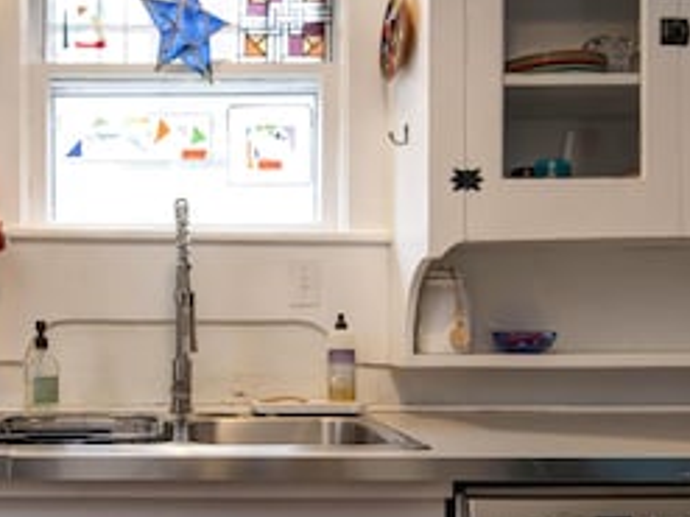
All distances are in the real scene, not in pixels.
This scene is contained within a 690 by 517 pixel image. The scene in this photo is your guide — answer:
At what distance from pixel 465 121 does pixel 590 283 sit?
622 mm

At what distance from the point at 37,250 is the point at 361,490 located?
1.02 m

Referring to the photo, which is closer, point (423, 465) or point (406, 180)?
point (423, 465)

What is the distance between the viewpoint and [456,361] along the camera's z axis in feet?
6.29

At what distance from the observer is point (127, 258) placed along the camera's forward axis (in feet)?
6.35

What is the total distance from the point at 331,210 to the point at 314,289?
22 centimetres

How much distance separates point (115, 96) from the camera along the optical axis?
2.04 meters

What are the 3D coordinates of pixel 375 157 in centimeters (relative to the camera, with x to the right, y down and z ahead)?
(6, -25, 210)

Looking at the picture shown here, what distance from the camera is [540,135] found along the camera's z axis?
6.20ft

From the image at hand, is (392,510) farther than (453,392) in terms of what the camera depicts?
No

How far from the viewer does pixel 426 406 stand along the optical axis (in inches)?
82.0

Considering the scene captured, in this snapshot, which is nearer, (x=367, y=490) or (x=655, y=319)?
(x=367, y=490)

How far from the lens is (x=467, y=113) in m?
1.80

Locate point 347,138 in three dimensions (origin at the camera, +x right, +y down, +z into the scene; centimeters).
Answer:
(-1, -30, 210)

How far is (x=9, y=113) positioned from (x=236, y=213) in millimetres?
623

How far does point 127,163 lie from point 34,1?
481 mm

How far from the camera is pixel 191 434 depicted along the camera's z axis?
1764 mm

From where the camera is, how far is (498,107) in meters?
1.82

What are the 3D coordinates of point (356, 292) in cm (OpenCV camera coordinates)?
(1, 9, 205)

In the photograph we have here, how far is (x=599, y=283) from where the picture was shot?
2.18 metres

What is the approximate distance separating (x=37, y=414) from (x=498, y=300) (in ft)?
3.78
